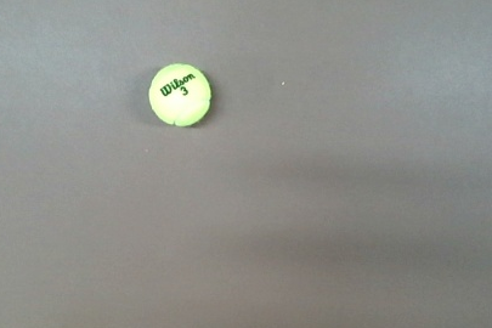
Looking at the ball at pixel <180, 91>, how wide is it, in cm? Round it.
7 cm.

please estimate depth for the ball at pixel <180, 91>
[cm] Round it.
50 cm.

